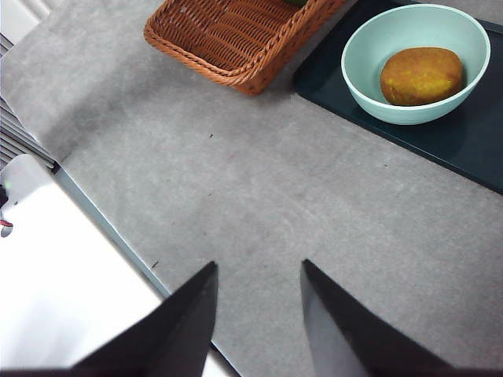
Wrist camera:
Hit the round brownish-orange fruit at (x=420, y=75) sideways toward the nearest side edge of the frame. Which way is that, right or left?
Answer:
Right.
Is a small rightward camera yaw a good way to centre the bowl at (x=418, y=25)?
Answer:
Yes.
